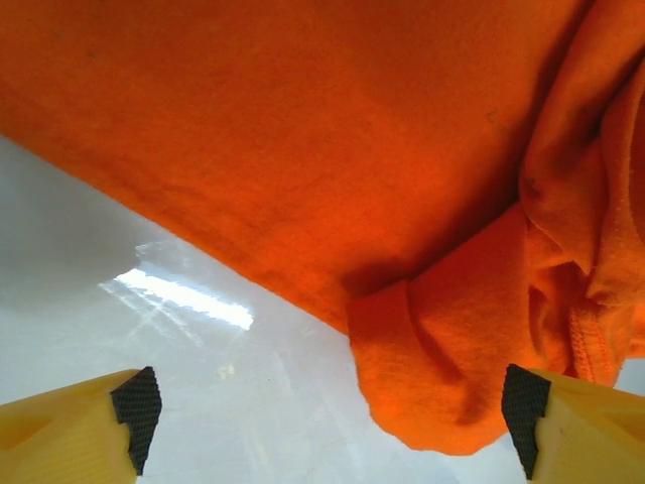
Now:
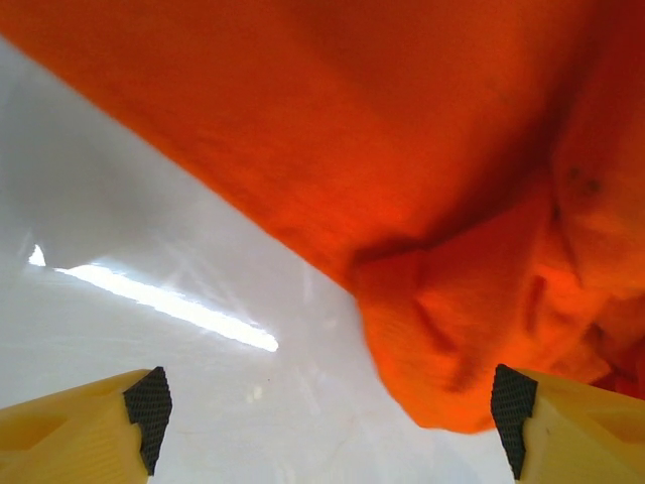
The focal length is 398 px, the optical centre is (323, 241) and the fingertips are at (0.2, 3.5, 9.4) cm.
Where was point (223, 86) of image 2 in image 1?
[194, 132]
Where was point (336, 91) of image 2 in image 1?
[322, 133]
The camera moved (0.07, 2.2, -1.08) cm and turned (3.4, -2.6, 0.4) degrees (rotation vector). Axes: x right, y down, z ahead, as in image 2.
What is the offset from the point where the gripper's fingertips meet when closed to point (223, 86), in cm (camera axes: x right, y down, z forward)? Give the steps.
In image 1: (194, 132)
Lens distortion: small
With the camera's turn undone = (194, 132) rotated by (-3.4, 2.6, -0.4) degrees = (215, 159)
Shift in y = 159 - 86 = 73 px
Pixels from centre = 159 - 241 = -82 px
Depth = (focal length * move down - pixels from centre * move ahead) / shift = (398 * 2.2 - (-82) * (-1.08)) / 73 = (875.6 - 88.56) / 73 = 787.04 / 73 = 10.8 cm
Right of the camera = (x - centre x) * depth / focal length = (223 - 323) * 10.8 / 398 = -2.7 cm
Down from the camera = (y - centre y) * depth / focal length = (86 - 241) * 10.8 / 398 = -4.2 cm
From the fingertips = (right, down, depth) - fingertips = (-2.7, -4.2, 10.8) - (0.2, 3.5, 9.4) = (-2.9, -7.7, 1.4) cm
Between the fingers? no
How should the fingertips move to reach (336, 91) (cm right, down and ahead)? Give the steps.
In image 1: (322, 133)
Lens distortion: small
With the camera's turn undone = (322, 133) rotated by (-3.4, 2.6, -0.4) degrees = (339, 158)
Shift in y = 158 - 91 = 67 px
Pixels from centre = 158 - 241 = -83 px
Depth = (focal length * move down - pixels from centre * move ahead) / shift = (398 * 2.2 - (-83) * (-1.08)) / 67 = (875.6 - 89.64) / 67 = 785.96 / 67 = 11.7 cm
Right of the camera = (x - centre x) * depth / focal length = (336 - 323) * 11.7 / 398 = 0.4 cm
Down from the camera = (y - centre y) * depth / focal length = (91 - 241) * 11.7 / 398 = -4.4 cm
From the fingertips = (right, down, depth) - fingertips = (0.4, -4.4, 11.7) - (0.2, 3.5, 9.4) = (0.2, -7.9, 2.3) cm
Between the fingers? no
